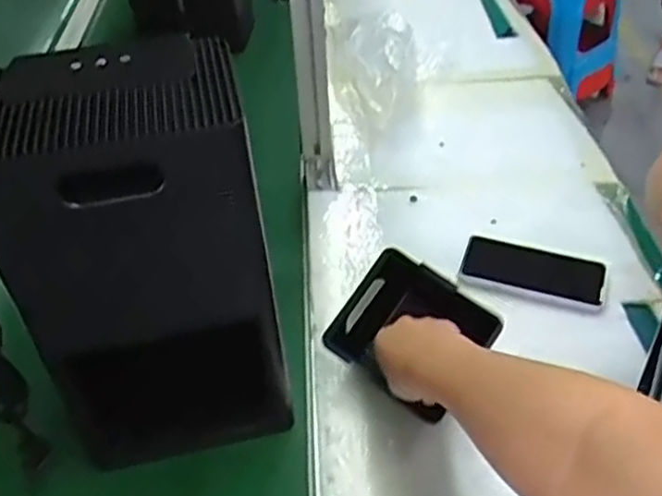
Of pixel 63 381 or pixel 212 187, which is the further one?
pixel 63 381

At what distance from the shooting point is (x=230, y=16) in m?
1.294

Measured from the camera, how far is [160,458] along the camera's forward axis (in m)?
0.686

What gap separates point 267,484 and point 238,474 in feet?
0.096

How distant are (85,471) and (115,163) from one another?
0.321 m

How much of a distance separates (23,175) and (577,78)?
2243 mm

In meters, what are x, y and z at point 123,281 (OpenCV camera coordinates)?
(-0.151, 0.024, 0.539)

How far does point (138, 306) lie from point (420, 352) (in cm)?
21.3

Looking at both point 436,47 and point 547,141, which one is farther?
point 436,47

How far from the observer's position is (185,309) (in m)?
0.572

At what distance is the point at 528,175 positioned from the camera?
98.0 cm

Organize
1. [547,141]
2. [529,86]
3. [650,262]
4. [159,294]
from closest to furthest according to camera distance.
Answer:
[159,294], [650,262], [547,141], [529,86]

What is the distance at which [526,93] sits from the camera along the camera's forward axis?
1.106m

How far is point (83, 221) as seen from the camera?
0.505 m

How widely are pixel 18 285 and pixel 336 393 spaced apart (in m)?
0.308

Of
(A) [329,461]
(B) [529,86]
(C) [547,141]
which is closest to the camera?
(A) [329,461]

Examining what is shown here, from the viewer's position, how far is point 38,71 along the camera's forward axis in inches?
22.16

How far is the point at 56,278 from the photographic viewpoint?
0.524m

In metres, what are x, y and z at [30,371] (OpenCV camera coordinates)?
(-0.259, 0.107, 0.644)

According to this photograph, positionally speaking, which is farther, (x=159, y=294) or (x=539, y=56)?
(x=539, y=56)

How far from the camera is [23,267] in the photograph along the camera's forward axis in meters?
0.520

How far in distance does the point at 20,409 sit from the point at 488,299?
477mm

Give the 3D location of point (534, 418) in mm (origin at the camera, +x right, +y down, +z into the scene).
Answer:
(105, 88, 376)
